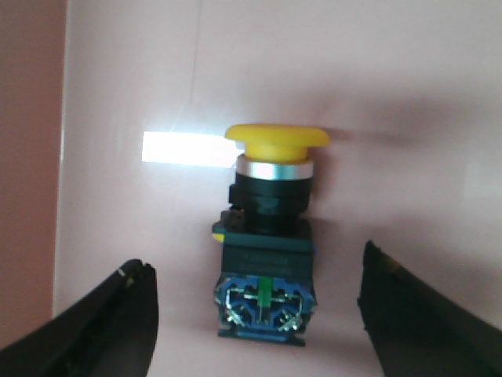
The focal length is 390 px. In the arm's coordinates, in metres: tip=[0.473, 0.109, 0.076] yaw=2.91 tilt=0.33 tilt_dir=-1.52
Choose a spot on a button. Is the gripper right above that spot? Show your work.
Button: pixel (268, 236)
Where the gripper would land: (263, 268)
Error right in the picture: about 0.003 m
Error up in the picture: about 0.011 m
Picture right, in the arm's axes = (cos(yaw), sin(yaw)) = (cos(2.91), sin(2.91)) = (-0.973, 0.230)
Picture up, in the arm's axes = (-sin(yaw), cos(yaw)) = (-0.230, -0.973)
Move = error right * picture right + error up * picture up = 0.003 * (-0.973, 0.230) + 0.011 * (-0.230, -0.973) = (-0.005, -0.010) m
Goal = tip + move = (0.473, 0.109) + (-0.005, -0.010) = (0.468, 0.099) m
Distance to move = sqrt((-0.005)^2 + (-0.010)^2) = 0.011 m
Lined up (within 0.02 m)? 0.011 < 0.02, so yes
